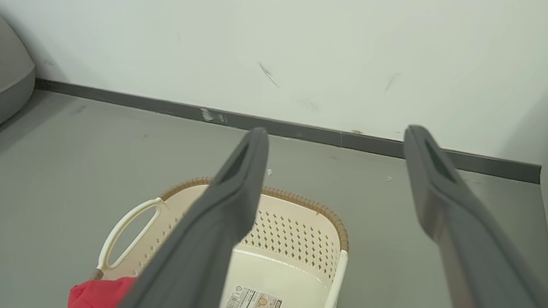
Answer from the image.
<question>Checking: how far is the spot at pixel (404, 229) from my camera right now?
A) 12.9in B) 22.8in C) 40.4in D) 7.3in</question>
<answer>B</answer>
<question>The spot at pixel (192, 302) or the spot at pixel (46, 113), farther from camera?
A) the spot at pixel (46, 113) B) the spot at pixel (192, 302)</question>
<answer>A</answer>
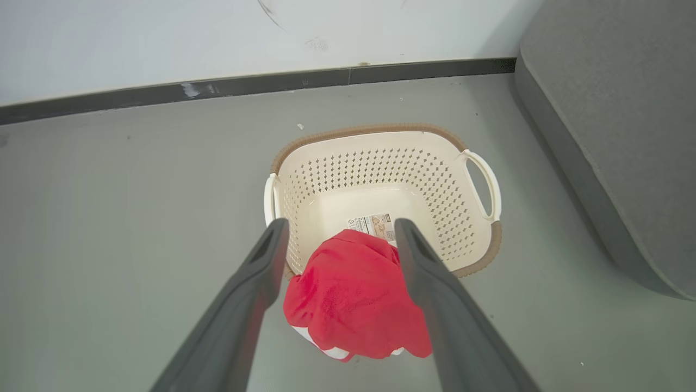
<question>Checking: how far is the spot at pixel (446, 226) from my camera right now?
A) 17.4in B) 8.6in</question>
<answer>A</answer>
<question>The spot at pixel (216, 78) or the spot at pixel (461, 317), farther from camera?
A) the spot at pixel (216, 78) B) the spot at pixel (461, 317)</question>
<answer>A</answer>
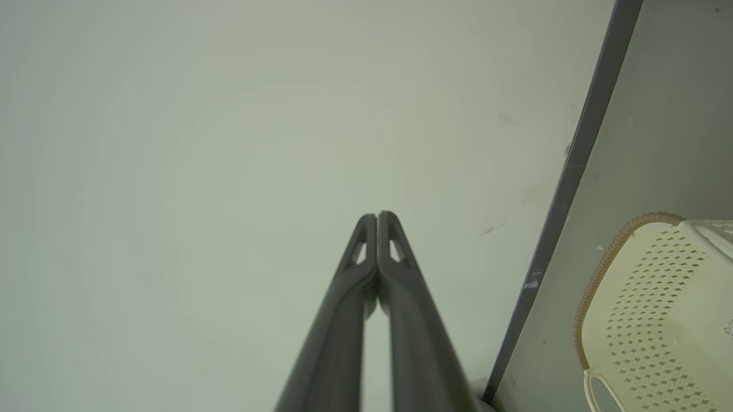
<question>Checking: how far is the spot at pixel (35, 317) from my camera right now?
A) 25.5in B) 50.7in</question>
<answer>A</answer>
<question>The spot at pixel (233, 252) or the spot at pixel (19, 87), farther from camera?
A) the spot at pixel (233, 252) B) the spot at pixel (19, 87)</question>
<answer>A</answer>
